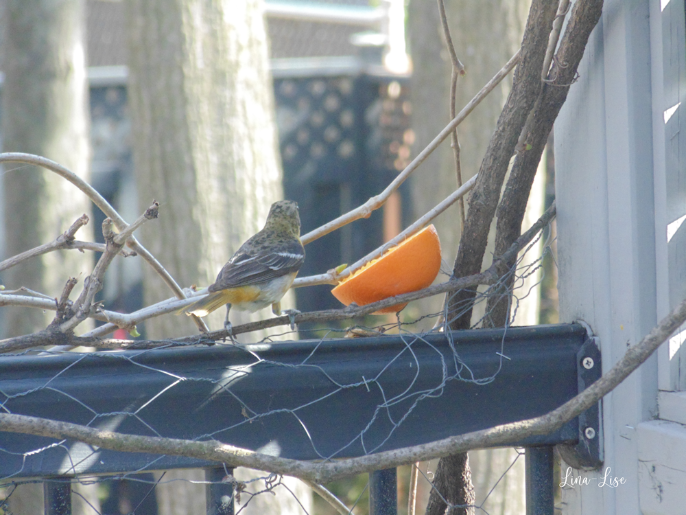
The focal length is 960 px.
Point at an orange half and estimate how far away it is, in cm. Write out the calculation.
Location: (394, 272)
Endpoints: (341, 301), (440, 245)
Apparent size = √((440 − 341)² + (301 − 245)²) = 114 px
Physical size ≈ 7.0 cm
Depth = focal length × physical size ÷ apparent size = 960 × 7.0 ÷ 114 = 58.9 cm
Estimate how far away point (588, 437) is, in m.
0.519
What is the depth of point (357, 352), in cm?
50.5
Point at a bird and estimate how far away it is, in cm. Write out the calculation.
Location: (258, 269)
Endpoints: (203, 316), (299, 215)
Apparent size = √((299 − 203)² + (316 − 215)²) = 139 px
Physical size ≈ 11.2 cm
Depth = focal length × physical size ÷ apparent size = 960 × 11.2 ÷ 139 = 77.4 cm
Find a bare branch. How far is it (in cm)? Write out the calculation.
Location: (414, 164)
Endpoints: (304, 244), (518, 61)
Apparent size = √((518 − 304)² + (244 − 61)²) = 282 px
Physical size ≈ 18.2 cm
Depth = focal length × physical size ÷ apparent size = 960 × 18.2 ÷ 282 = 62.0 cm
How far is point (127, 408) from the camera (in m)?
0.485
